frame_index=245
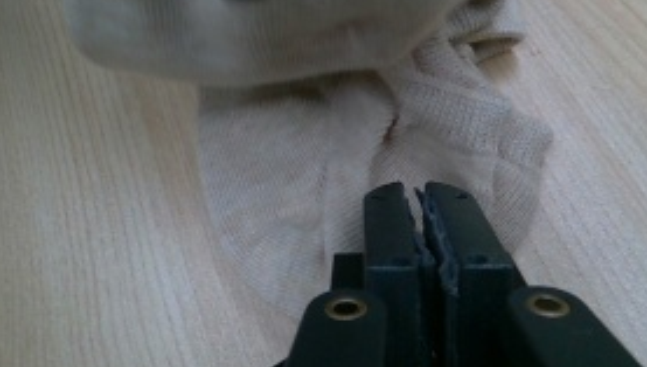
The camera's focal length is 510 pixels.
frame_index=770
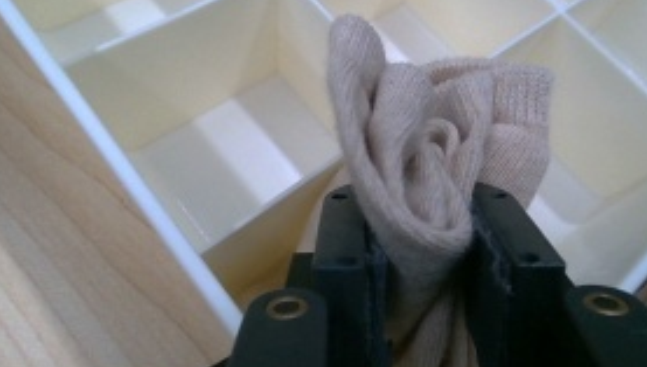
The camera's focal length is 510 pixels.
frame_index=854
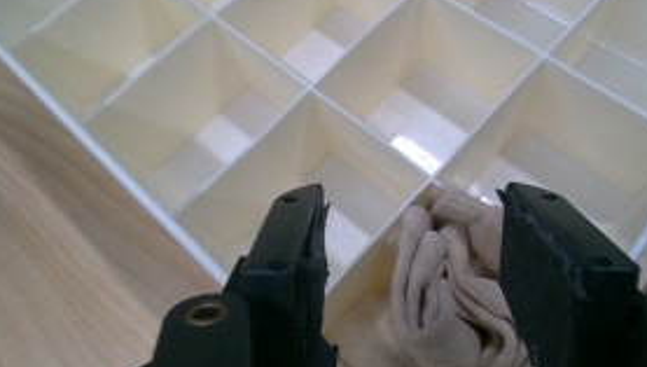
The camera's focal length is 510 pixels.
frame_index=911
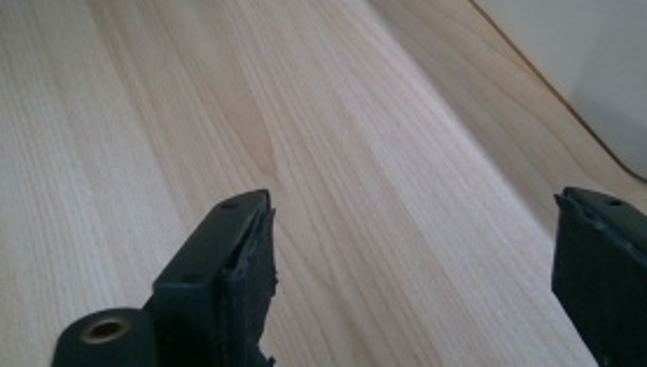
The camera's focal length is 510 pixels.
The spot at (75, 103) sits 230 mm from the camera.
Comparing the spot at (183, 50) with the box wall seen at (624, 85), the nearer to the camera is the box wall seen at (624, 85).
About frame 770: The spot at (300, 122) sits 176 mm from the camera.
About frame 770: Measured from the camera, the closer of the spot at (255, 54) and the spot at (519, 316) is the spot at (519, 316).
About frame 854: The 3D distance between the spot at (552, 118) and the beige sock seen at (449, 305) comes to 98 mm.
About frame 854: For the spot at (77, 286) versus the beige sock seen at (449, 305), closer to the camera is the beige sock seen at (449, 305).
